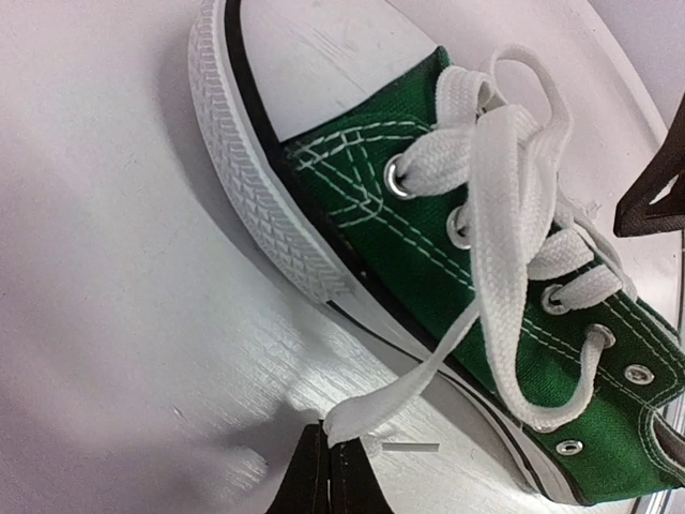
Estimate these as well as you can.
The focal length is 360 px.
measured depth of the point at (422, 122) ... 72mm
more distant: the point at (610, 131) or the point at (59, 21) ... the point at (610, 131)
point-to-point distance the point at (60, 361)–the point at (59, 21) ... 112mm
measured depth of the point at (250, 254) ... 100mm
